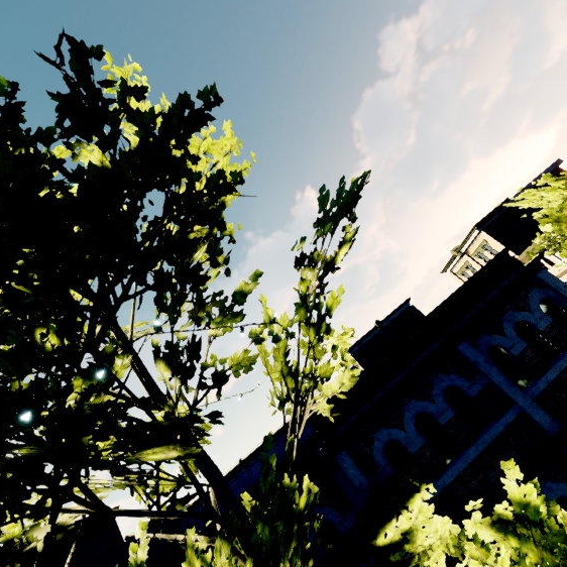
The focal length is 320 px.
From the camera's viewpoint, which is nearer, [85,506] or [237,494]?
[85,506]

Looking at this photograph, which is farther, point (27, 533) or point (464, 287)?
point (464, 287)

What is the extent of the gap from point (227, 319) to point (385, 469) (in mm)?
5596

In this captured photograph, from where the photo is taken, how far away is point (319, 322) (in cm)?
493

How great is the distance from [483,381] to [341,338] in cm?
413

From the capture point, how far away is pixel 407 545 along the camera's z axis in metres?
5.37

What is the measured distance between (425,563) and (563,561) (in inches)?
80.1

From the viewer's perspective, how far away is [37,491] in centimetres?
348

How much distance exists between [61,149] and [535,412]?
1078 centimetres

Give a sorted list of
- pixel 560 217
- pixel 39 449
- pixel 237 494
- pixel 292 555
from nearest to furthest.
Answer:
pixel 292 555, pixel 39 449, pixel 560 217, pixel 237 494

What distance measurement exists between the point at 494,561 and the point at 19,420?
19.1ft

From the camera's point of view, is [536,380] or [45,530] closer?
[45,530]

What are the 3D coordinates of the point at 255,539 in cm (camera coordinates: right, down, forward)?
(-28, 259, 331)

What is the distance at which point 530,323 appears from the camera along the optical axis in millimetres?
8330

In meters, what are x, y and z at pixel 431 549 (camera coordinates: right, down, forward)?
(2.25, 4.06, 5.05)

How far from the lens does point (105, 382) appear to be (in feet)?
14.5

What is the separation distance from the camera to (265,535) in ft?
10.5

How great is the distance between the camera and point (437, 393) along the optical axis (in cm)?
787

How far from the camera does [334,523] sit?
7.53m

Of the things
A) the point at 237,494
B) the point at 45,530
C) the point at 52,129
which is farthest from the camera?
the point at 237,494

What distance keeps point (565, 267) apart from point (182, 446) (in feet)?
125

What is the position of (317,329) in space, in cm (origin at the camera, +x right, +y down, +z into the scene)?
(51, 69, 490)

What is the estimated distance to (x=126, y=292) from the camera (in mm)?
2978
